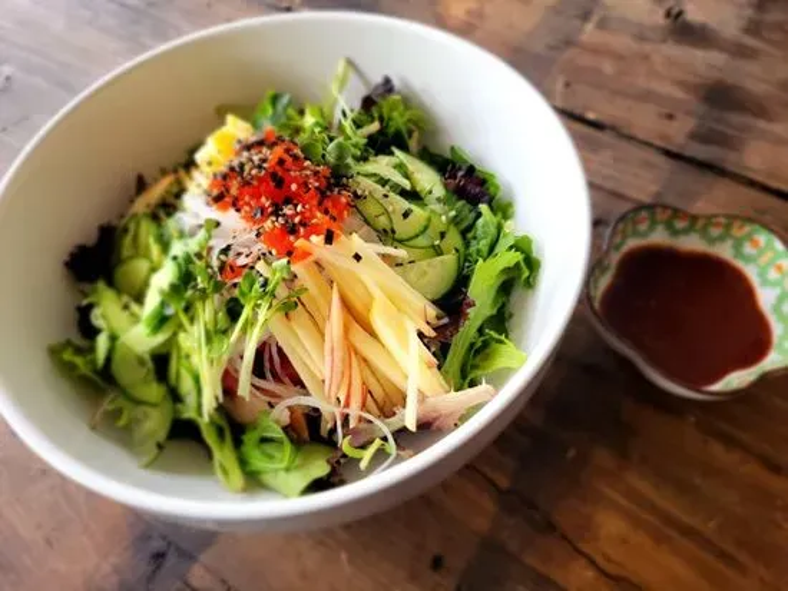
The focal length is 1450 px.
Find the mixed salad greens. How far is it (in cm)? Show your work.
Position in the image: (300, 292)
Opposite edges: (72, 374), (510, 215)
Apparent span = √((510 − 72)² + (374 − 215)²) = 466 px
True span ≈ 16.3 cm
Depth = focal length × true span / apparent span = 1450 × 16.3 / 466 = 50.7 cm
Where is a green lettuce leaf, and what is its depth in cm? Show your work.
Position in the image: (490, 301)
Opposite edges: (450, 384), (522, 236)
Apparent span = √((522 − 450)² + (384 − 236)²) = 165 px
True span ≈ 5.6 cm
Depth = focal length × true span / apparent span = 1450 × 5.6 / 165 = 49.2 cm
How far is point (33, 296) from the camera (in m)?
0.533
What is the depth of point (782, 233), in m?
0.553
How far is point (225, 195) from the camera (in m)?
0.514
